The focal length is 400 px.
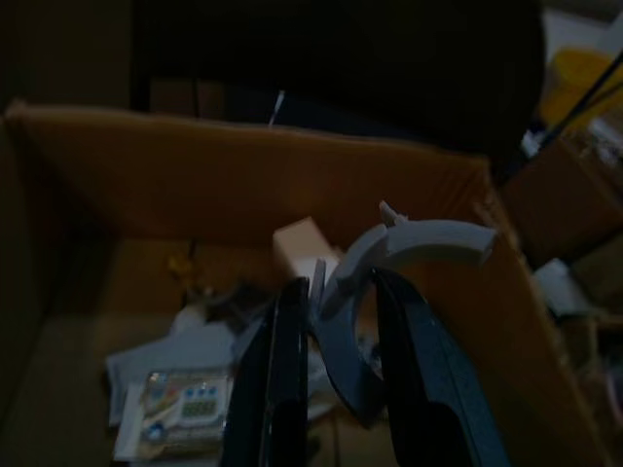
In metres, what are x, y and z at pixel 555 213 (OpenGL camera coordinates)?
(0.564, 0.036, -0.919)

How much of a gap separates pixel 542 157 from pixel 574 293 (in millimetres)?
327

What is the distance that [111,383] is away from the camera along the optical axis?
333 mm

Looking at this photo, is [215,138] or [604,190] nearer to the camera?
[215,138]

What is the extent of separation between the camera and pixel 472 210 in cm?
37.1

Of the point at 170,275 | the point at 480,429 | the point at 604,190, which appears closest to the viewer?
the point at 480,429

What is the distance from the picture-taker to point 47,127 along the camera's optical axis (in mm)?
307

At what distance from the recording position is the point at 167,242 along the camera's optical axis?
42.7 centimetres

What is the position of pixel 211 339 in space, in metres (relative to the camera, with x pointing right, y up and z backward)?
(-0.093, -0.102, -0.365)

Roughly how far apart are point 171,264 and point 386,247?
34.9cm

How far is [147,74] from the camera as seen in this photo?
381 millimetres

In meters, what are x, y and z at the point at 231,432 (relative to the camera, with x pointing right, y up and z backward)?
(-0.014, -0.035, -0.069)

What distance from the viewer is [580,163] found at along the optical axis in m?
0.872

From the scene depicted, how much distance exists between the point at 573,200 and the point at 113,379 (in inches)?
37.43

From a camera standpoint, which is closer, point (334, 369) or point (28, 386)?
point (334, 369)

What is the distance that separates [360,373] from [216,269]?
0.343 meters

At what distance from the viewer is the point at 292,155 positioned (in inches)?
13.39

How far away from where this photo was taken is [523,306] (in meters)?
0.306

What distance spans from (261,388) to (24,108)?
0.342m

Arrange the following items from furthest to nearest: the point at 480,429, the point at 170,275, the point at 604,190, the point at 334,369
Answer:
1. the point at 604,190
2. the point at 170,275
3. the point at 334,369
4. the point at 480,429

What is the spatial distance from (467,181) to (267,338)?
1.078 feet

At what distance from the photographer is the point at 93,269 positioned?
1.308 ft

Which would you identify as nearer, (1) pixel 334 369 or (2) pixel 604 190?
(1) pixel 334 369
